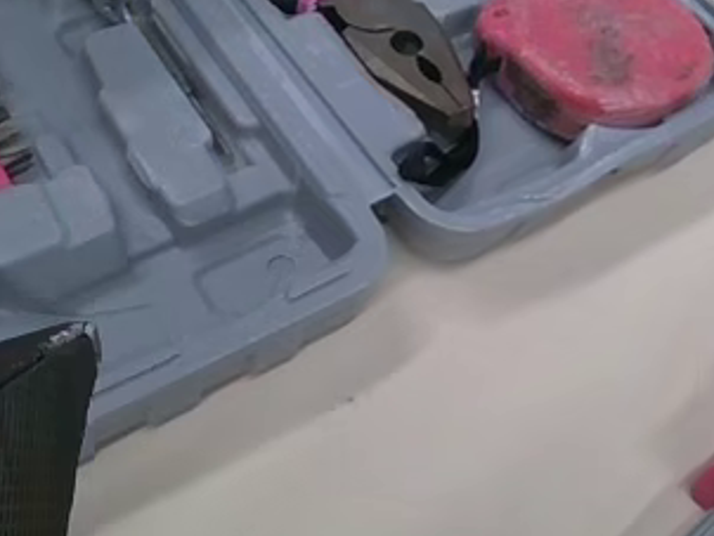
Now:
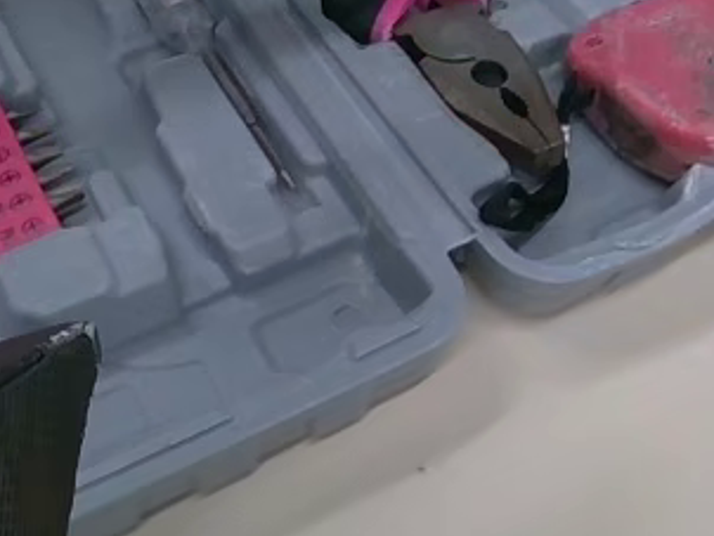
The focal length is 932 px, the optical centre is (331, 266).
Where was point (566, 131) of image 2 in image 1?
[476, 95]
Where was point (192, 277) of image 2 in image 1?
[136, 229]
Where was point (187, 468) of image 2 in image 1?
[140, 400]
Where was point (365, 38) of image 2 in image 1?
[291, 10]
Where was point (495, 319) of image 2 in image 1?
[414, 265]
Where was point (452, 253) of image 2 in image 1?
[375, 207]
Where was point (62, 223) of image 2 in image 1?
[12, 180]
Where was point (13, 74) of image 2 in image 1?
out of view
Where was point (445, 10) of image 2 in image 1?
out of view
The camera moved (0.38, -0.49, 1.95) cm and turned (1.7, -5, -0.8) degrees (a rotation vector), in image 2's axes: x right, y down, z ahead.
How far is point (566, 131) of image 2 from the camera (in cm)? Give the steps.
In image 1: (476, 95)
Lens distortion: small
Without the rotation = (476, 95) rotated by (-1.7, 5, 0.8) degrees = (562, 123)
Shift in y = 123 - 131 = -8 px, too small to triangulate
Depth by eye ~ 23.2 cm
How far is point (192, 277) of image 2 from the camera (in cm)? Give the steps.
In image 1: (136, 229)
Lens distortion: small
Without the rotation = (136, 229) rotated by (-1.7, 5, 0.8) degrees = (220, 255)
Shift in x = 220 - 192 = 28 px
Pixels from centre = 220 - 331 = -111 px
Depth = (focal length * move right - pixels from centre * move ahead) / shift = (932 * 0.38 - (-111) * 1.95) / 28 = (354.16 - (-216.45)) / 28 = 570.61 / 28 = 20.4 cm
